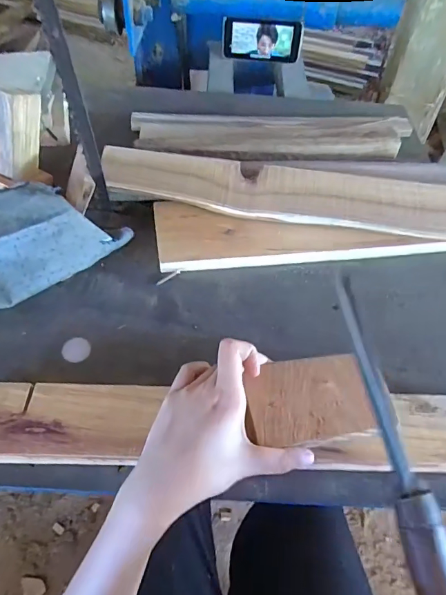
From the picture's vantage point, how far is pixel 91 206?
491mm

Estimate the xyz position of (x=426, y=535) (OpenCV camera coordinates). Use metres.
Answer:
(0.110, 0.129, 0.220)

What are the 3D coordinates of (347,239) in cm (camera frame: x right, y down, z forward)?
(14.5, -6.7, 47.1)

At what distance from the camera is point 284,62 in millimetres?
804

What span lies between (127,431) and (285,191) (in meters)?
0.322

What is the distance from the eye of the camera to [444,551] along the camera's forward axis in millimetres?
218

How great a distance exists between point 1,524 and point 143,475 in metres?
0.883

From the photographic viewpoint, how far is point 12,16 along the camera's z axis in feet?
6.621

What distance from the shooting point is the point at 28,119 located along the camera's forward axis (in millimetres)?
463

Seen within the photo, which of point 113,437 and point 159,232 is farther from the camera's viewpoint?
point 159,232

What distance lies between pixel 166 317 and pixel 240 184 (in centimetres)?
18.6

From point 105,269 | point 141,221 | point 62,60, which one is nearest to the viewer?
point 62,60

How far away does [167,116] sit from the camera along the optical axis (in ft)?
2.031

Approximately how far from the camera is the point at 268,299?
1.423 ft

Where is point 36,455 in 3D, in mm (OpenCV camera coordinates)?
(-140, 119, 303)

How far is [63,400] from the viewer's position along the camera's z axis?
12.99 inches

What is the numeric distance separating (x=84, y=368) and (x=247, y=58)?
0.715 meters

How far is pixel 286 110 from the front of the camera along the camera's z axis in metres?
0.684

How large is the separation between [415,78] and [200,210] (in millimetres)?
952

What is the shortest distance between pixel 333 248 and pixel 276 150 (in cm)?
18.6

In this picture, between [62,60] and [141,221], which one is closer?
[62,60]

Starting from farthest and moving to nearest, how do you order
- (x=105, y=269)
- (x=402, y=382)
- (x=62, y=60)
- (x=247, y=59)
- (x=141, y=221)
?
(x=247, y=59)
(x=141, y=221)
(x=105, y=269)
(x=402, y=382)
(x=62, y=60)

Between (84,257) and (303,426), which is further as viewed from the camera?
(84,257)
